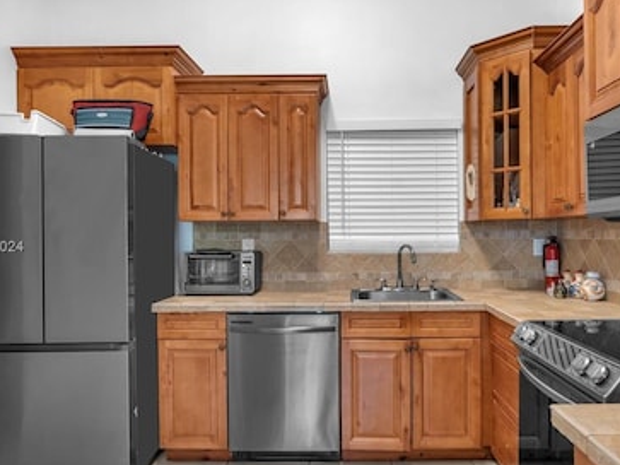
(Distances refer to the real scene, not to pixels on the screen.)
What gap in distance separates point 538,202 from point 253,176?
167 centimetres

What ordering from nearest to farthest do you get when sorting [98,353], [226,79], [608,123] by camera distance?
[608,123] < [98,353] < [226,79]

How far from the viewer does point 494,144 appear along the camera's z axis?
3.35 meters

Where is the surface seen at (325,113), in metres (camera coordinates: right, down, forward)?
(0.11, -0.80, 3.91)

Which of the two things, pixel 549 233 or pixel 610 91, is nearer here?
pixel 610 91

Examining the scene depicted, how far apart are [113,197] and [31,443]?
1.30 meters

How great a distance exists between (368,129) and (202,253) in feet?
4.49

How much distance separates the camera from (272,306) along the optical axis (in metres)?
3.19

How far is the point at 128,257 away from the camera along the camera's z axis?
9.79 feet

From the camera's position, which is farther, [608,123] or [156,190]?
[156,190]

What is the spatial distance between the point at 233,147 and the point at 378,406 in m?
1.75

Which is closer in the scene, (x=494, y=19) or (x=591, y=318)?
(x=591, y=318)

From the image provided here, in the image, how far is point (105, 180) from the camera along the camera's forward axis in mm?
2963

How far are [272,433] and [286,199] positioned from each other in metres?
1.37

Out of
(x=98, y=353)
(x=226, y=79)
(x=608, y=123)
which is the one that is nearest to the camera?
(x=608, y=123)

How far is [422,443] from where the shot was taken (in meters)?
3.12

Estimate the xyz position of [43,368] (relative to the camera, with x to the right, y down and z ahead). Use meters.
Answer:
(-1.32, 0.68, 2.96)

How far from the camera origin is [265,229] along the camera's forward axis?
12.7 ft

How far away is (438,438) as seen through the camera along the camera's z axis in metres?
3.11

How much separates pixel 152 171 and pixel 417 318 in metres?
1.71

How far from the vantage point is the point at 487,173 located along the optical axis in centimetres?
336

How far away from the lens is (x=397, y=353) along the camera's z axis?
10.3ft

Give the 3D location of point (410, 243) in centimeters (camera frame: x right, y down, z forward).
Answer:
(69, 8, 385)
